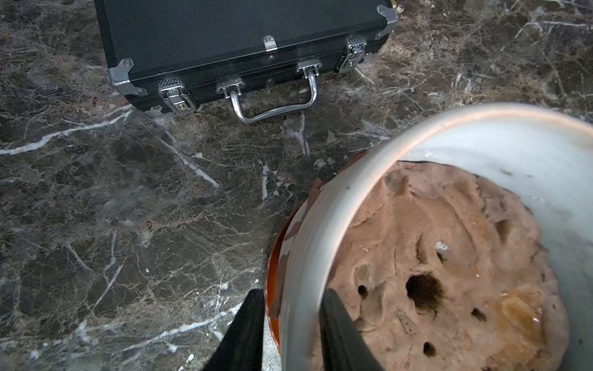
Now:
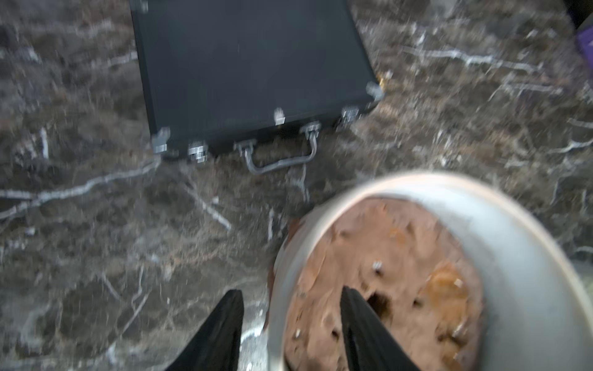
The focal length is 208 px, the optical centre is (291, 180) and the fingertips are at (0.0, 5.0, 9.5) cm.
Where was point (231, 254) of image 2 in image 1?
[220, 216]
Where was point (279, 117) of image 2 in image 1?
[270, 48]
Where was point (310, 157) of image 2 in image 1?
[310, 102]
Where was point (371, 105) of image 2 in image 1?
[381, 36]
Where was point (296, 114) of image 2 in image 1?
[292, 44]
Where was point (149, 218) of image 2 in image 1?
[119, 177]
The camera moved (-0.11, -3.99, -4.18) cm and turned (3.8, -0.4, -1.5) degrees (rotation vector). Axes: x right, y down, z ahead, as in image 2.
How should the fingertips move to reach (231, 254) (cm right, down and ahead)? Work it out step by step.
In image 1: (220, 216)
Lens distortion: small, but non-square pixels can throw off triangulation
Depth ≈ 27.3 cm
Right of the camera ≈ -7.8 cm
Down from the camera ≈ 9.2 cm
Offset = (right, down, depth) − fingertips = (-7.8, 9.2, 27.3) − (0.0, 5.0, 9.5) = (-7.8, 4.2, 17.8) cm
Would closing now pinch that exact spot? no
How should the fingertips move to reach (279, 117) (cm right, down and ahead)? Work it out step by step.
In image 1: (270, 48)
Lens distortion: small
Without the rotation = (270, 48) rotated by (-3.8, 0.4, 1.5) degrees = (275, 66)
Disparity in y = 66 − 117 = -51 px
Pixels from centre = 66 − 180 = -114 px
Depth = (focal length × move down − pixels from centre × move ahead) ÷ disparity = (208 × (-3.99) − (-114) × (-4.18)) ÷ (-51) = (-829.92 − 476.52) ÷ (-51) = -1306.44 ÷ (-51) = 25.6 cm
Right of the camera ≈ -1.5 cm
Down from the camera ≈ -7.2 cm
Offset = (right, down, depth) − fingertips = (-1.5, -7.2, 25.6) − (0.0, 5.0, 9.5) = (-1.5, -12.2, 16.1) cm
Would closing now pinch that exact spot? no
